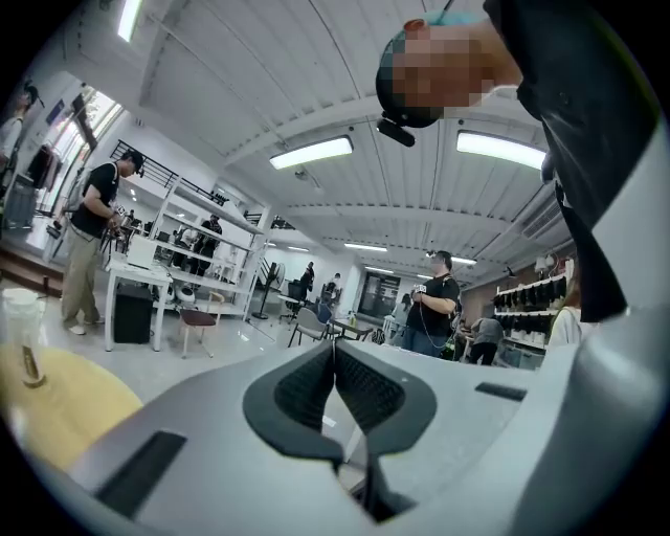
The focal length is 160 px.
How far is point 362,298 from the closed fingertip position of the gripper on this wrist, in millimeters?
5249

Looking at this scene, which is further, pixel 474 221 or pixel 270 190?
pixel 270 190

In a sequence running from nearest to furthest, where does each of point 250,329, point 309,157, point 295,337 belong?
point 309,157 < point 250,329 < point 295,337

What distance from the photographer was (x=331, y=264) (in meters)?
4.943

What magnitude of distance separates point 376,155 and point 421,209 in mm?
1383

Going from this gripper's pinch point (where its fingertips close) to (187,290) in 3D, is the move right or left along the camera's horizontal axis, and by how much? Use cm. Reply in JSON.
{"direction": "left", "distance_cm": 234.9}

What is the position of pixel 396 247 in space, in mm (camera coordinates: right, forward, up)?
(1905, 4532, 508)

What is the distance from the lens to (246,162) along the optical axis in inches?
97.03

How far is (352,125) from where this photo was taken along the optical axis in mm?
1449

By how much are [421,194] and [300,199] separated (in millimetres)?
2552

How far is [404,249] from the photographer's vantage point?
4453mm

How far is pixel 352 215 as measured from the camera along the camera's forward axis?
127.58 inches

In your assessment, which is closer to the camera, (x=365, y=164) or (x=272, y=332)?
(x=365, y=164)

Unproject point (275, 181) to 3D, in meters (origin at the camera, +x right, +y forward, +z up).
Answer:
(-1.170, 2.963, 1.718)

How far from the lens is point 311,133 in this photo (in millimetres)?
1681

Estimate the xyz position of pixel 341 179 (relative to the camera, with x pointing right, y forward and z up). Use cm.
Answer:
(15.8, 250.2, 144.6)

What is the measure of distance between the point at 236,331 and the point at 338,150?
9.746 ft

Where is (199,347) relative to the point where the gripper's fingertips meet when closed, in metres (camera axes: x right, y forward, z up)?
(-1.579, 1.310, -0.925)

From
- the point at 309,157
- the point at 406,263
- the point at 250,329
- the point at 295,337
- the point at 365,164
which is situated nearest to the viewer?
the point at 309,157

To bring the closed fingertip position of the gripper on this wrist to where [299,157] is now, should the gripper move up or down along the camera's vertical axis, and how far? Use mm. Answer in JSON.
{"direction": "up", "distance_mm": 1347}

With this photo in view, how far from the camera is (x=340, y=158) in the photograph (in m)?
2.028

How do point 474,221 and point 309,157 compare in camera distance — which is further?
point 474,221

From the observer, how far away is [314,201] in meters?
3.475

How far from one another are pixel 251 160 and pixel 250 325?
3.124 meters

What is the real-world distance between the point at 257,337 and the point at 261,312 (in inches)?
51.81

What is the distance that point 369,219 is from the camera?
11.738 feet

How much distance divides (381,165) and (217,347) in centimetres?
325.8
